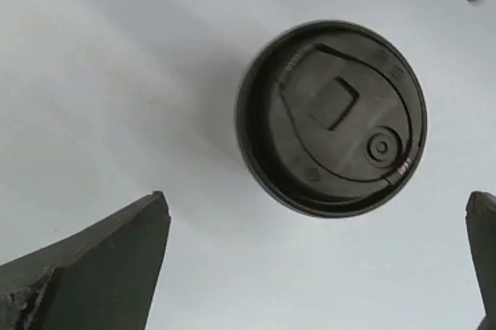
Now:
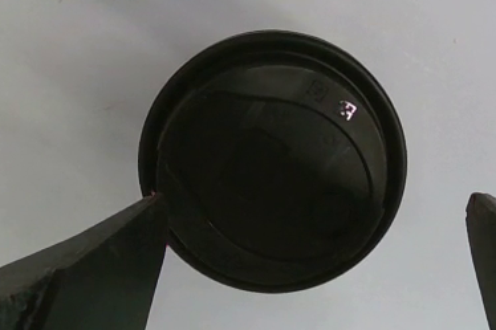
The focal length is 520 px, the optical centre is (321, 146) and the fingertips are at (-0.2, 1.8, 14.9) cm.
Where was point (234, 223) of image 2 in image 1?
[315, 145]
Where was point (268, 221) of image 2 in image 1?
[340, 148]
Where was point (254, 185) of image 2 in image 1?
[333, 118]
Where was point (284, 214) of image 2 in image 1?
[351, 143]
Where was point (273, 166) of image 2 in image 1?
[347, 107]
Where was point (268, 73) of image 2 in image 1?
[350, 42]
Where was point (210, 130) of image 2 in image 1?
[307, 73]
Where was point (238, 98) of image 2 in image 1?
[328, 53]
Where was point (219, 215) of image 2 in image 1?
[306, 138]
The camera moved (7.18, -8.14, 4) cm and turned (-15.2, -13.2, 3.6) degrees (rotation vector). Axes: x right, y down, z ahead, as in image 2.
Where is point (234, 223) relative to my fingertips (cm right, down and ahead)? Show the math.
Same point in image 1: (315, 145)
Lens distortion: small
Corrected for the turn = (315, 145) rotated by (15.2, 13.2, -3.6) degrees = (435, -2)
Parallax in y = -2 − 223 = -225 px
Pixels from centre = -2 − 146 = -148 px
Depth = (focal length × move down − pixels from centre × move ahead) ÷ parallax = (520 × (-8.14) − (-148) × 4) ÷ (-225) = (-4232.8 − (-592)) ÷ (-225) = -3640.8 ÷ (-225) = 16.2 cm
Right of the camera = (x − centre x) × depth ÷ focal length = (234 − 321) × 16.2 ÷ 520 = -2.7 cm
Down from the camera = (y − centre y) × depth ÷ focal length = (223 − 146) × 16.2 ÷ 520 = 2.4 cm
Offset = (right, down, depth) − fingertips = (-2.7, 2.4, 16.2) − (-0.2, 1.8, 14.9) = (-2.5, 0.6, 1.3) cm
Would the fingertips close on that exact spot? maybe
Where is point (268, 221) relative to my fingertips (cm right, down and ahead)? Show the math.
Same point in image 1: (340, 148)
Lens distortion: small
Corrected for the turn = (340, 148) rotated by (15.2, 13.2, -3.6) degrees = (462, -2)
Parallax in y = -2 − 221 = -223 px
Pixels from centre = -2 − 146 = -148 px
Depth = (focal length × move down − pixels from centre × move ahead) ÷ parallax = (520 × (-8.14) − (-148) × 4) ÷ (-223) = (-4232.8 − (-592)) ÷ (-223) = -3640.8 ÷ (-223) = 16.3 cm
Right of the camera = (x − centre x) × depth ÷ focal length = (268 − 321) × 16.3 ÷ 520 = -1.7 cm
Down from the camera = (y − centre y) × depth ÷ focal length = (221 − 146) × 16.3 ÷ 520 = 2.4 cm
Offset = (right, down, depth) − fingertips = (-1.7, 2.4, 16.3) − (-0.2, 1.8, 14.9) = (-1.5, 0.6, 1.4) cm
Would the fingertips close on that exact spot? maybe
